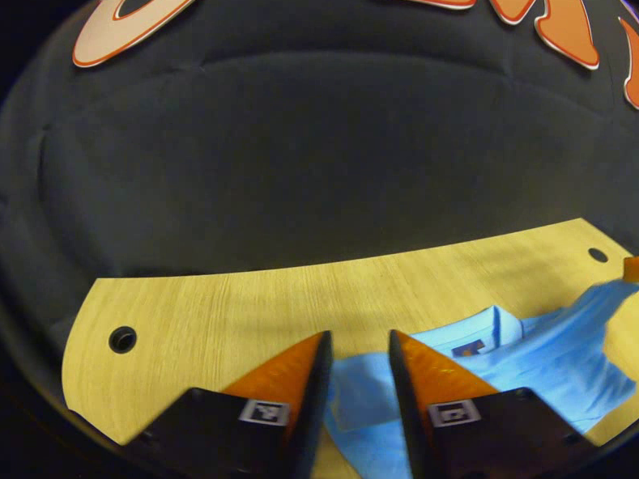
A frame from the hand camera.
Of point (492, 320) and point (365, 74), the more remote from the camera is point (492, 320).
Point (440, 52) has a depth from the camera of 6.5 inches.
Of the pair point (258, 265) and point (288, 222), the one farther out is point (258, 265).
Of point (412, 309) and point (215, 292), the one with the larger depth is point (215, 292).
